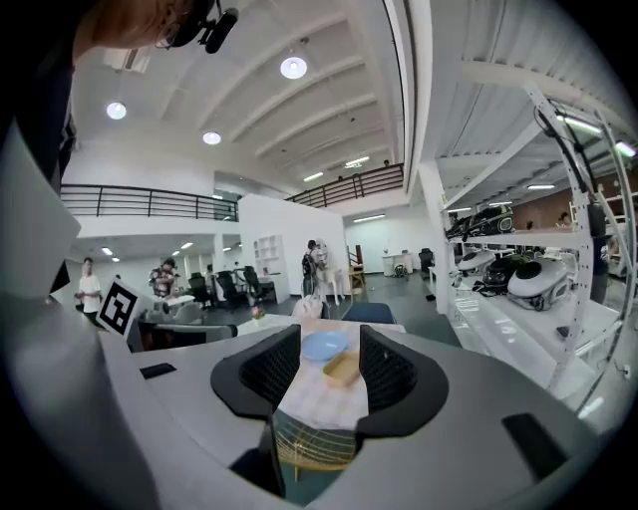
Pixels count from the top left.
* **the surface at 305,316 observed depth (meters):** 1.12
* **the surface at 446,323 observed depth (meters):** 1.63
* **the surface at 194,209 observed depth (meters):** 3.91
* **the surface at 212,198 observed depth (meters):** 4.39
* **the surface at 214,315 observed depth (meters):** 3.21
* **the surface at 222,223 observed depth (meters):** 4.54
